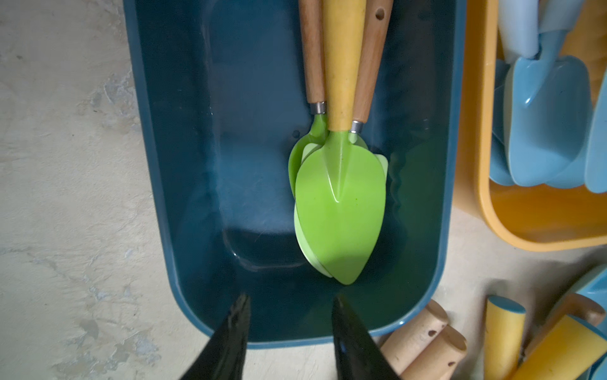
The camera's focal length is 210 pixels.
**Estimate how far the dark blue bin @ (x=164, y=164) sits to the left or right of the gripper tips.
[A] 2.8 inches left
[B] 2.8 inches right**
[A] 2.8 inches left

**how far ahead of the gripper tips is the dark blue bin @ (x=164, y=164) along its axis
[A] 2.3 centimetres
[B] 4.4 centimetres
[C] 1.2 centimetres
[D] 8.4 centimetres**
[B] 4.4 centimetres

